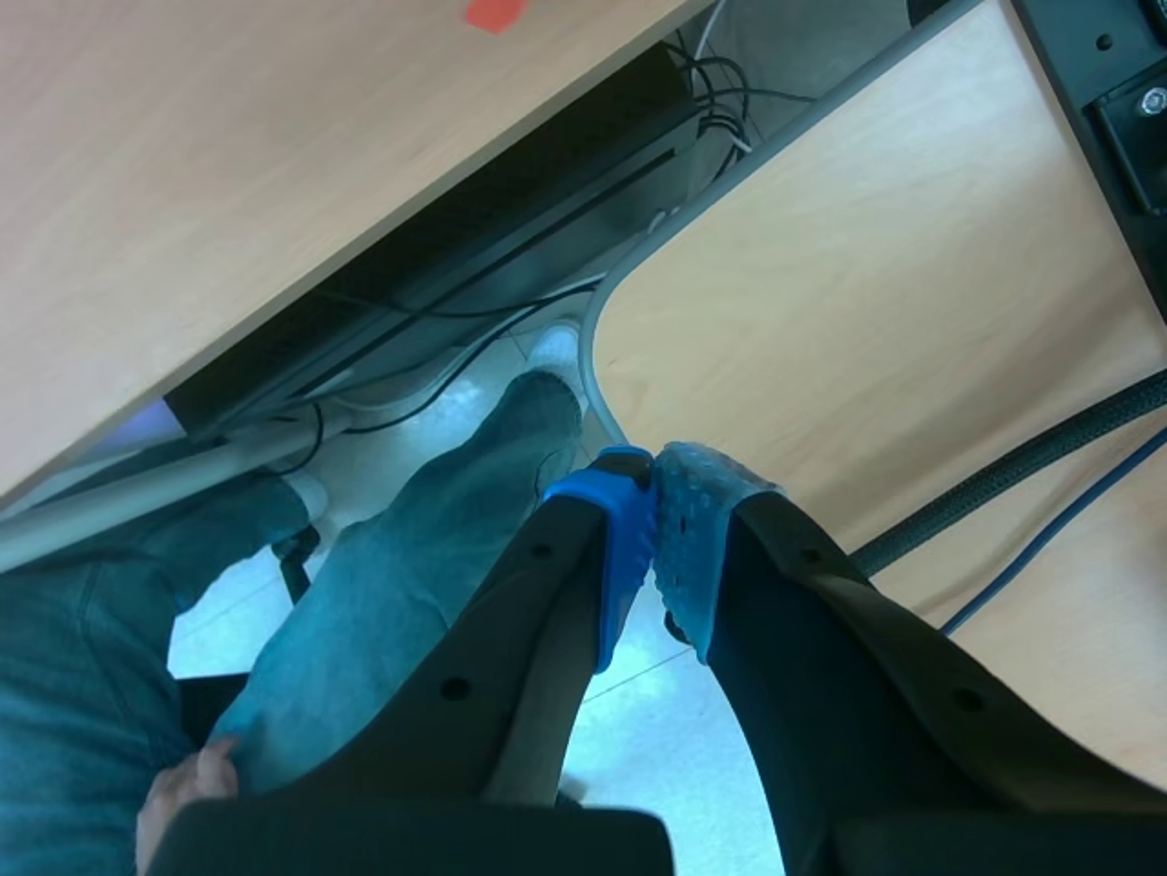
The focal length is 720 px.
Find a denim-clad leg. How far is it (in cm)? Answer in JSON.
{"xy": [403, 570], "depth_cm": 66.2}
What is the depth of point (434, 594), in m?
0.666
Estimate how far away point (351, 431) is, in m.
1.170
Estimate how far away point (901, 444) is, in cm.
34.5
